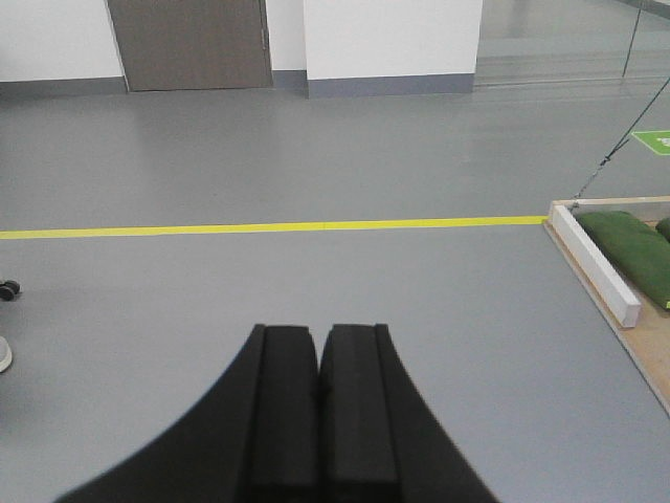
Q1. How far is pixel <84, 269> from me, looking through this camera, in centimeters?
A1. 167.7 cm.

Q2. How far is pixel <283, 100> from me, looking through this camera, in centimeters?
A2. 302.1 cm.

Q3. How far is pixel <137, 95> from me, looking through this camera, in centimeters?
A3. 323.1 cm.

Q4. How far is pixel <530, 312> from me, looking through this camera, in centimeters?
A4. 140.3 cm.

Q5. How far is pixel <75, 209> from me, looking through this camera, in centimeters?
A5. 204.1 cm.

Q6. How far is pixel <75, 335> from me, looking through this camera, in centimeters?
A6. 141.8 cm.

